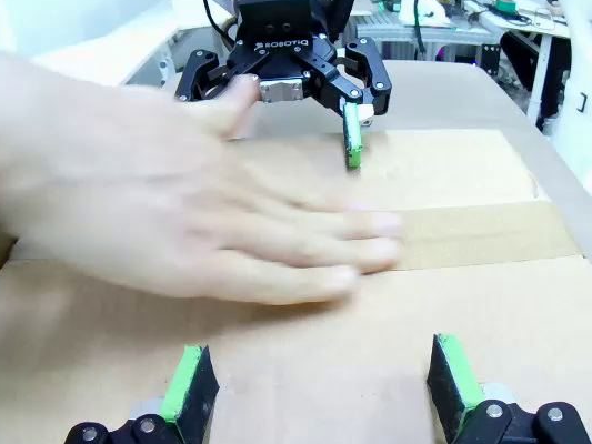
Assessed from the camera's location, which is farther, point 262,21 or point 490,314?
point 262,21

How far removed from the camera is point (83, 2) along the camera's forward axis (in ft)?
5.007

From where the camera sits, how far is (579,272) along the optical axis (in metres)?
0.178

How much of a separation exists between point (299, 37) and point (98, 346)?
246 millimetres

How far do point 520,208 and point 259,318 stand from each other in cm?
16.7

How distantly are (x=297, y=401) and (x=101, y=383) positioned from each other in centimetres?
8.5

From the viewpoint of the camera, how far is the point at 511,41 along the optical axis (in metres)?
1.892

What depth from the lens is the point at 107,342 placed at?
0.547ft

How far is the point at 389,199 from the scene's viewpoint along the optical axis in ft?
0.766

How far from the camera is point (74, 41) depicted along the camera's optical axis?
1.530m

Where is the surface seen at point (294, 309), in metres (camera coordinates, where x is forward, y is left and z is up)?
(0.178, 0.000, -0.039)

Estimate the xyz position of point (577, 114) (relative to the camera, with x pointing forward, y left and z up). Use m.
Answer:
(0.548, -0.473, 0.182)

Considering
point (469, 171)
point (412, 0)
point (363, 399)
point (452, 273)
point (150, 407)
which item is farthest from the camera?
point (412, 0)

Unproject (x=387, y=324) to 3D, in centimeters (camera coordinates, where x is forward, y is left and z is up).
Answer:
(16.8, -4.0, -4.4)

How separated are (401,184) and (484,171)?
62 mm

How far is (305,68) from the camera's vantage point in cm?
27.5

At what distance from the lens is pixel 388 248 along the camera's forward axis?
0.193 meters

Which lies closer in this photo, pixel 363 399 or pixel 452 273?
pixel 363 399

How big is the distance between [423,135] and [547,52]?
1846mm

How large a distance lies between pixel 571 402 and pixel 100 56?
1176 mm

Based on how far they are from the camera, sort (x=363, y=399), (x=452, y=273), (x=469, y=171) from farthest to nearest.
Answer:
(x=469, y=171), (x=452, y=273), (x=363, y=399)

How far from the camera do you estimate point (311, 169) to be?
26.3cm

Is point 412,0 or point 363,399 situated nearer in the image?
point 363,399
